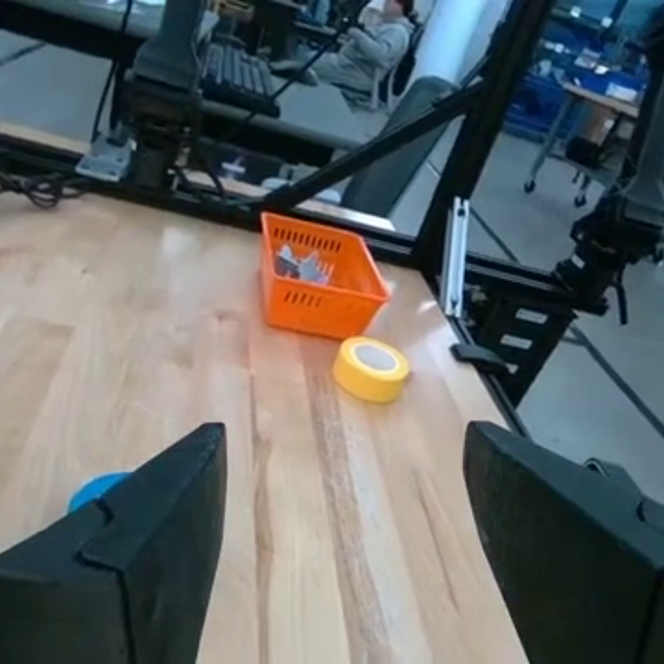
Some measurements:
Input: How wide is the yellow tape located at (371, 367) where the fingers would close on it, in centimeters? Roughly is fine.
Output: 6
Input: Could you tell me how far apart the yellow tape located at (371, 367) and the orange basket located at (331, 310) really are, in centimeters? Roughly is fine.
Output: 8
